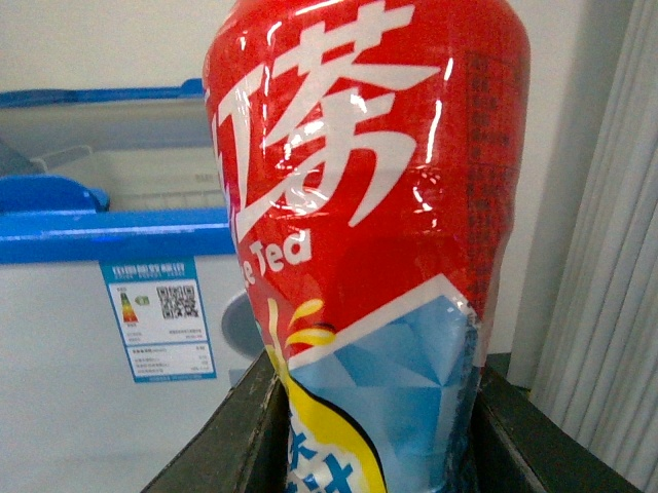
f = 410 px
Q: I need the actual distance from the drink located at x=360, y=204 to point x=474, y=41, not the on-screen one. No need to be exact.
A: roughly 3 centimeters
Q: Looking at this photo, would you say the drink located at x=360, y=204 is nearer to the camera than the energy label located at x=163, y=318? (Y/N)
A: Y
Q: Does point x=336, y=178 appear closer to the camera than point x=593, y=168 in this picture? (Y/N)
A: Y
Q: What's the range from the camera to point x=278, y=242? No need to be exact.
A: roughly 7 centimeters
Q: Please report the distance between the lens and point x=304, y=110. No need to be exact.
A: roughly 6 centimeters
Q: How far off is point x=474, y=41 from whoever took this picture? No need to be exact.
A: roughly 6 centimeters
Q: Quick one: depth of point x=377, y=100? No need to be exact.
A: roughly 6 centimeters
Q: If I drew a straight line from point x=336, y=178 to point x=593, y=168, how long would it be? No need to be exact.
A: roughly 76 centimeters
